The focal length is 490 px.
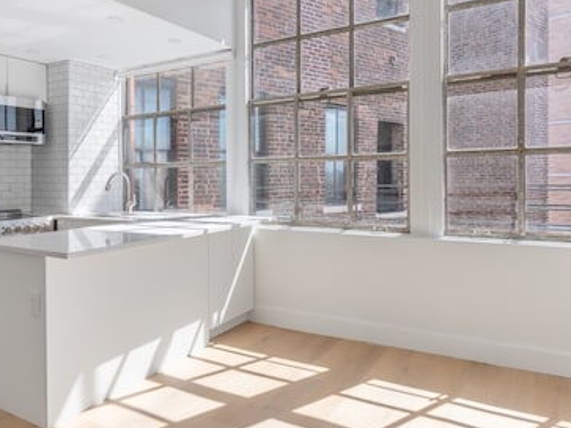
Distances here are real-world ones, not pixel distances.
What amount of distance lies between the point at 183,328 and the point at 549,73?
2.90m

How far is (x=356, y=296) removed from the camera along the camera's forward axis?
12.5 feet

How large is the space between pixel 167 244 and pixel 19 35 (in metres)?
2.17

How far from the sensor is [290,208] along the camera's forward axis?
423 cm

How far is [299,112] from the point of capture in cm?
412

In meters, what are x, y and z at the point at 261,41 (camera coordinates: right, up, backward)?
(-0.21, 1.52, -4.25)

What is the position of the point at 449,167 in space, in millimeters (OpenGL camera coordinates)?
(1141, 335, -3533)

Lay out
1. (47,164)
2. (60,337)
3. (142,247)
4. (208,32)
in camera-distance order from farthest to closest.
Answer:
(47,164) → (208,32) → (142,247) → (60,337)

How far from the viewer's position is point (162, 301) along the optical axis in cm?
316

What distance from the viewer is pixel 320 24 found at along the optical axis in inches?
157

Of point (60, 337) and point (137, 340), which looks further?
point (137, 340)

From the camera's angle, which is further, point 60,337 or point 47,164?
point 47,164

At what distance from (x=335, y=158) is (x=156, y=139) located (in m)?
1.97

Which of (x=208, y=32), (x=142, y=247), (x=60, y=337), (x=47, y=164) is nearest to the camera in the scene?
(x=60, y=337)

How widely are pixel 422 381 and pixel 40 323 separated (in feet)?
7.21

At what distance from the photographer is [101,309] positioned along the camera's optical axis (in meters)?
2.69

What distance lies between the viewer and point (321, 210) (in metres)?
4.09

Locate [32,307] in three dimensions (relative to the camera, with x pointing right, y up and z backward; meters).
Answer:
(-1.26, -0.46, -2.42)

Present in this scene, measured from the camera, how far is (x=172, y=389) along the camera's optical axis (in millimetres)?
2936

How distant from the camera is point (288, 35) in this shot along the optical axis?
4119mm

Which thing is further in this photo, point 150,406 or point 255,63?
point 255,63

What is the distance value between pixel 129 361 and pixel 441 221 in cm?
226

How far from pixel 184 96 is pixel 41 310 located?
2836mm
